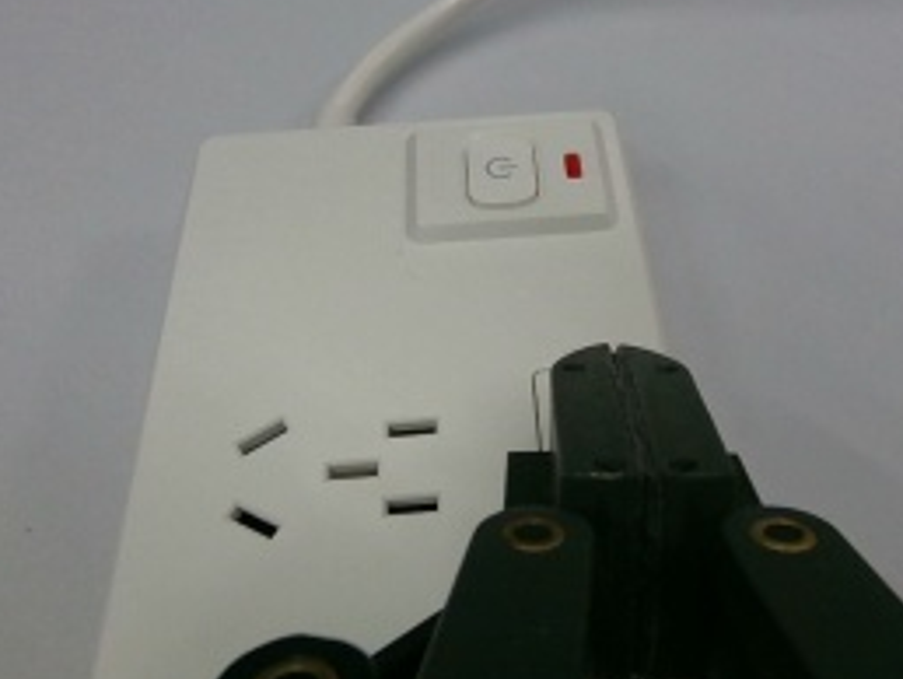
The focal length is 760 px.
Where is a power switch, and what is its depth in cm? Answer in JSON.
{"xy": [502, 155], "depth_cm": 14.5}
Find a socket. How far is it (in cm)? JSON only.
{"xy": [383, 299], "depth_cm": 13.1}
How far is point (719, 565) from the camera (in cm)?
7.1
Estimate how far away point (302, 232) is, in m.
0.139
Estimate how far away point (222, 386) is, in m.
0.123
